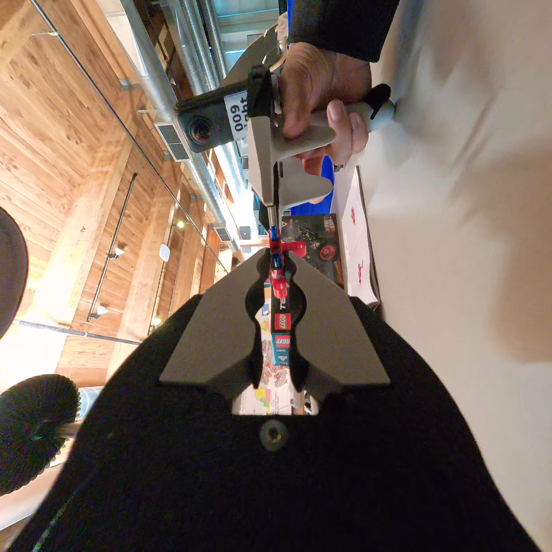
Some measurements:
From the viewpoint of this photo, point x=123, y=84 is 355.3cm away.
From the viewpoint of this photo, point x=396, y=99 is 19.7cm away.
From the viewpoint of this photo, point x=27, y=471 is 88.3cm away.
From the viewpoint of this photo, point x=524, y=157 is 8.8cm away.
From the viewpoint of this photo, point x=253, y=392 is 55.1cm away.
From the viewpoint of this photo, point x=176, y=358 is 7.1cm away.
